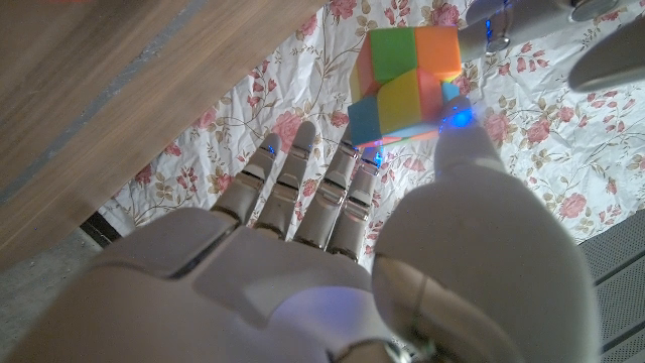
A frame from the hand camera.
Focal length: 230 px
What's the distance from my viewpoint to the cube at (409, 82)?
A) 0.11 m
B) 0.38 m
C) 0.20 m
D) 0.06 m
A) 0.11 m
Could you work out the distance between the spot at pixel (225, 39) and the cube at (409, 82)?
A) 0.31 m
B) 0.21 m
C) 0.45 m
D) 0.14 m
A) 0.31 m
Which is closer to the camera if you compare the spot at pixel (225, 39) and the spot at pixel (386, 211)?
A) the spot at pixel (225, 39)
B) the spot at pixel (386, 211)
A) the spot at pixel (225, 39)
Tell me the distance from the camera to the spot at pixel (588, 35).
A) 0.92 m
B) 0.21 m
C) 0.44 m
C) 0.44 m
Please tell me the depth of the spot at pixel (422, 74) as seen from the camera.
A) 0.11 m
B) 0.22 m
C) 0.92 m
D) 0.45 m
A) 0.11 m
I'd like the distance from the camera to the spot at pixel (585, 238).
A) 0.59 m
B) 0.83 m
A) 0.59 m
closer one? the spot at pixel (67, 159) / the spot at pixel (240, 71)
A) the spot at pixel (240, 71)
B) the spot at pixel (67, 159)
B) the spot at pixel (67, 159)
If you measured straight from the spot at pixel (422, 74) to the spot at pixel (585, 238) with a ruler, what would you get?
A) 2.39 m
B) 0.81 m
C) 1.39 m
B) 0.81 m
